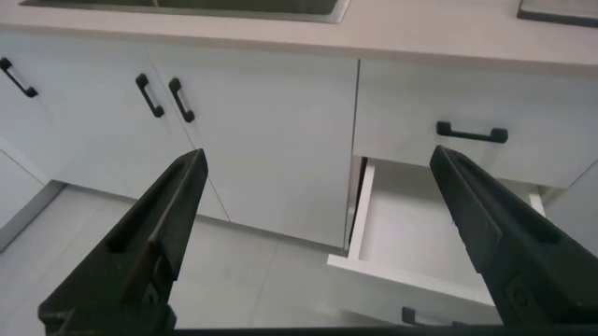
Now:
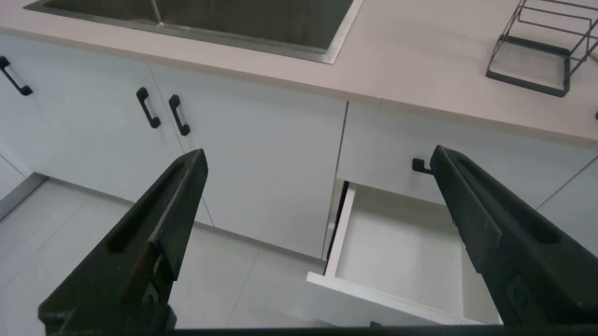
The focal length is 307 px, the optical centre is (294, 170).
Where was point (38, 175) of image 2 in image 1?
[57, 182]
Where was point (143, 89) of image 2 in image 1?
[142, 75]
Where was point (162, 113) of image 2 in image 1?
[164, 100]
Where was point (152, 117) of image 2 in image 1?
[155, 106]
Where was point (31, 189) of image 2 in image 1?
[50, 197]
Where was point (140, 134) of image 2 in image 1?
[146, 127]
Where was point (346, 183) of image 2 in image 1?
[364, 160]
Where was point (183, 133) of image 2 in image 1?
[188, 120]
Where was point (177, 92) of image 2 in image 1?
[177, 75]
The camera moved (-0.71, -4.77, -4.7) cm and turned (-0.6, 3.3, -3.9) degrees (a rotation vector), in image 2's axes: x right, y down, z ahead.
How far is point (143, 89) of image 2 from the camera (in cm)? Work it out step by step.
Same point in image 1: (142, 75)
Lens distortion: small
Without the rotation = (142, 75) rotated by (0.6, -3.3, 3.9) degrees = (126, 57)
Disparity in y = 57 - 89 = -32 px
Pixels from centre = 57 - 170 = -113 px
Depth = (focal length * move down - pixels from centre * move ahead) / disparity = (307 * (-4.77) - (-113) * (-4.7)) / (-32) = (-1464.39 - 531.1) / (-32) = -1995.49 / (-32) = 62.4 cm
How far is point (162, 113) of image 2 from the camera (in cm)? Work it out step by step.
Same point in image 1: (164, 100)
Lens distortion: small
Without the rotation = (164, 100) rotated by (0.6, -3.3, 3.9) degrees = (148, 85)
Disparity in y = 85 - 113 = -28 px
Pixels from centre = 85 - 170 = -85 px
Depth = (focal length * move down - pixels from centre * move ahead) / disparity = (307 * (-4.77) - (-85) * (-4.7)) / (-28) = (-1464.39 - 399.5) / (-28) = -1863.89 / (-28) = 66.6 cm
